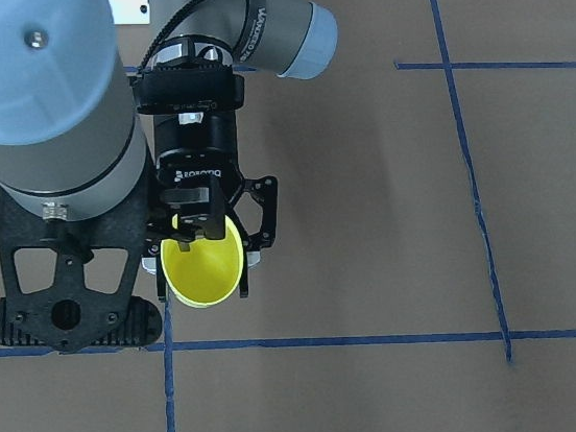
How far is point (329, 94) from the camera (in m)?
0.99
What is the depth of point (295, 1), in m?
0.70
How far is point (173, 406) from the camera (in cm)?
80.8
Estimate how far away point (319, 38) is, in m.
0.71
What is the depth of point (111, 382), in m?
0.81
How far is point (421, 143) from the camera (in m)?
0.97
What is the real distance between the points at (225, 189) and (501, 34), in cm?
65.1
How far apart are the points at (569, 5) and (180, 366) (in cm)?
79.7
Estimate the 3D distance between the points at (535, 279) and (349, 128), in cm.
30.6
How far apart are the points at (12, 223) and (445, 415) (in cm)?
59.9
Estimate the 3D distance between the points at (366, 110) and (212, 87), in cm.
41.3
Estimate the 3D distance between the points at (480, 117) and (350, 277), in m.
0.31
